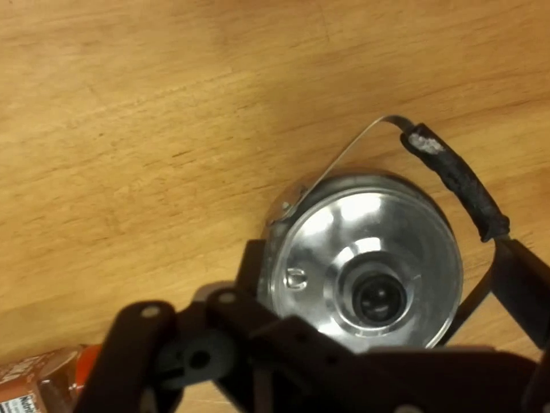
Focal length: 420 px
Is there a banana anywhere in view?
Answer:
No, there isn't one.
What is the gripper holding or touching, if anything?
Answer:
The gripper's dark fingers are around or right next to a shiny metal kettle, though it's hard to tell whether they grip it firmly.
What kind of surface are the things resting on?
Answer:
They are on a light brown surface with visible wood grain.
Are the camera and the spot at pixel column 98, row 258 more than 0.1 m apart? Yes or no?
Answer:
Yes
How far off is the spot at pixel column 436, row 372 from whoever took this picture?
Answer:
Around 0.087 m.
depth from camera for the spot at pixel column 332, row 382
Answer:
The depth is 0.077 m.
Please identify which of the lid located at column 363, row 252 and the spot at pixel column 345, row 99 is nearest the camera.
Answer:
the lid located at column 363, row 252
